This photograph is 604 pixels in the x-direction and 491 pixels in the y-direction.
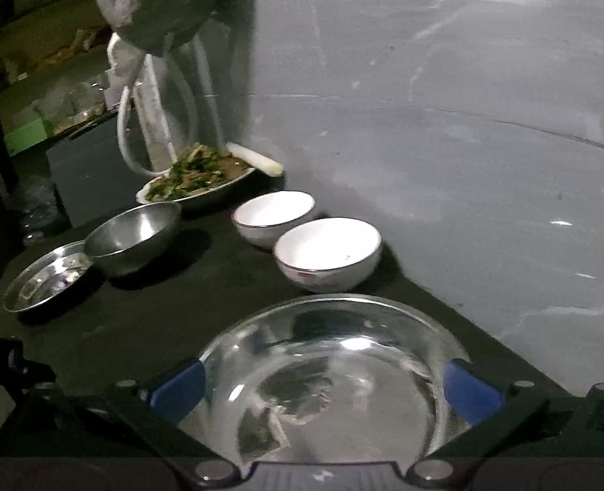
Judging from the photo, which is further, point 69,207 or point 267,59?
point 69,207

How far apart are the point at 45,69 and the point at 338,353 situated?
223.6 centimetres

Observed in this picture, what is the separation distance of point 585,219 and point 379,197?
18.8cm

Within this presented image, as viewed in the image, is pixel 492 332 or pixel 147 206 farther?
pixel 147 206

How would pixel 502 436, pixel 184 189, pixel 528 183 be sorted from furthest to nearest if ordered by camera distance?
pixel 184 189 → pixel 528 183 → pixel 502 436

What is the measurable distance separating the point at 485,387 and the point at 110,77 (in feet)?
7.384

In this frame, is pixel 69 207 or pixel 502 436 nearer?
pixel 502 436

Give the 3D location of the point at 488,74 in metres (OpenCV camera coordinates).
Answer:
(0.099, -0.094, 0.169)

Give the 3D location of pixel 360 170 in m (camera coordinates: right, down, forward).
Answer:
(0.052, -0.068, 0.328)

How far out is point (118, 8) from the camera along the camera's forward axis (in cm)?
40.8

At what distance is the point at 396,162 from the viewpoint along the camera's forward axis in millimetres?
276

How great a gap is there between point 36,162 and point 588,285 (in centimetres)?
226.0

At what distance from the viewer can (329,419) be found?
0.190 m

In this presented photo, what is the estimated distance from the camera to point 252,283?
0.344m

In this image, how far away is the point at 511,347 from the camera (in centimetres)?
21.8

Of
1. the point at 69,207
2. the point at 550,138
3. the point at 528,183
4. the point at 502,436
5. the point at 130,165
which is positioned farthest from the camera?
the point at 69,207

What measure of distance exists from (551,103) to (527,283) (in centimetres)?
10.7

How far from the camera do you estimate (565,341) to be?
0.573 feet

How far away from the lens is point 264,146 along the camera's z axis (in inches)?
21.16

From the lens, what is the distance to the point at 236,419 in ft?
0.638

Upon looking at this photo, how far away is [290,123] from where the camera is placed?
42.7cm

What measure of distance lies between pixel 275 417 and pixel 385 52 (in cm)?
25.0

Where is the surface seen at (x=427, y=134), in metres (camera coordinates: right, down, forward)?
(0.083, -0.076, 0.234)
